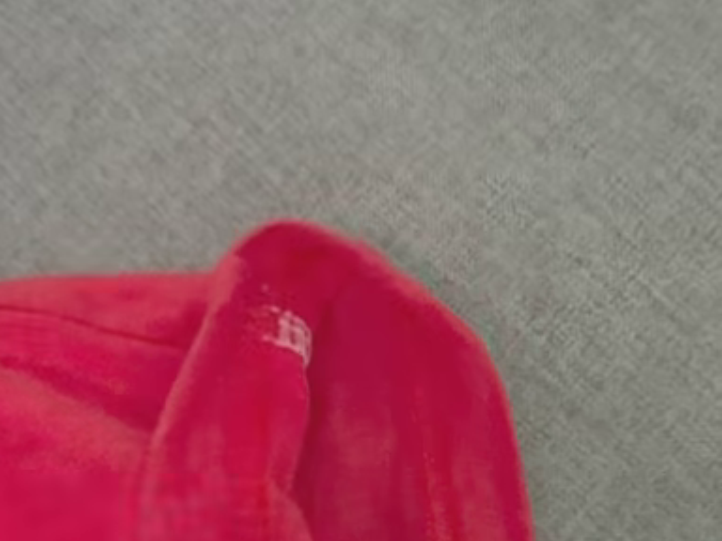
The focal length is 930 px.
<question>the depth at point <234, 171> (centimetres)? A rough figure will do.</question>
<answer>17 centimetres.</answer>
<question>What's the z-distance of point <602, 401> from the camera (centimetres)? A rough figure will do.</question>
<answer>15 centimetres.</answer>
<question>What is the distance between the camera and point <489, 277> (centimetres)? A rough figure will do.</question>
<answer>16 centimetres.</answer>
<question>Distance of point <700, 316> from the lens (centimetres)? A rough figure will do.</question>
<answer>16 centimetres.</answer>
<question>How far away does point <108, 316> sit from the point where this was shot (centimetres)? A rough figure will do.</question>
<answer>15 centimetres.</answer>
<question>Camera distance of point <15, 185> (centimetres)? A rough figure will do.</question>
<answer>17 centimetres.</answer>
